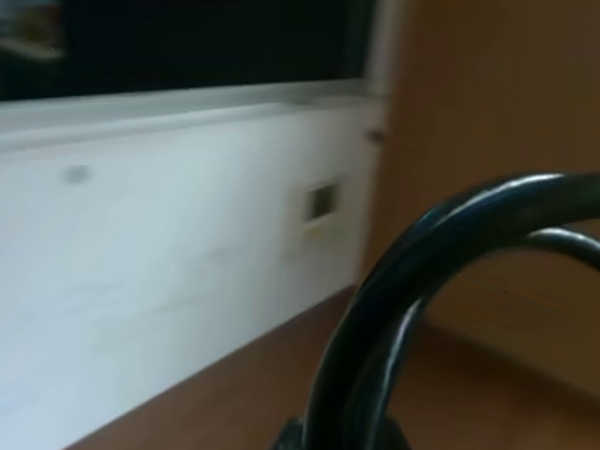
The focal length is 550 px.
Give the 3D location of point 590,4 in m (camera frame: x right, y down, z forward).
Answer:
(0.405, -0.307, 0.737)

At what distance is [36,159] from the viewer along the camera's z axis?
522 millimetres

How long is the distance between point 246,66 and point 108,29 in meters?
0.208

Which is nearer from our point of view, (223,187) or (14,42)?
(14,42)

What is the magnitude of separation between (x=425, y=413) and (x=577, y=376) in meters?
0.289

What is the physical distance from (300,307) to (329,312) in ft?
0.183

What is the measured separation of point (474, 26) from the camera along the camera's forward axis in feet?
2.801

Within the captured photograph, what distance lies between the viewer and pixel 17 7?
1.684ft

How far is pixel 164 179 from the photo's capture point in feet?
2.103

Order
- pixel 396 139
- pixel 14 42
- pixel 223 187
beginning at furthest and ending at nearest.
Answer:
pixel 396 139 → pixel 223 187 → pixel 14 42

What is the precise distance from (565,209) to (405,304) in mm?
26

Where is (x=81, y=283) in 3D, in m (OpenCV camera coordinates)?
(-0.230, 0.064, 0.602)

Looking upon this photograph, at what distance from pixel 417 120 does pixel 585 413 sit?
55.6 centimetres

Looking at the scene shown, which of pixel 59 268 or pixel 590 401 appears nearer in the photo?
pixel 59 268

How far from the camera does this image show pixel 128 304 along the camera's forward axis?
0.662m

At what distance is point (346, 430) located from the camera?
0.254 ft

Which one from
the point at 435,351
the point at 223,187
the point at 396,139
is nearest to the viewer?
the point at 223,187

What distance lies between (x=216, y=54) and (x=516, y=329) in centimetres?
64.7

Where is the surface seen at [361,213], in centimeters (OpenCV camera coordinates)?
(11.9, -2.2, 103.6)

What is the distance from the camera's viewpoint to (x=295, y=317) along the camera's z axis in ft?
3.185

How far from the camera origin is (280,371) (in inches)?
32.54

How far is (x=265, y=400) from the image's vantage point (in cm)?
76.4

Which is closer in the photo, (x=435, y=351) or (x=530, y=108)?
(x=530, y=108)
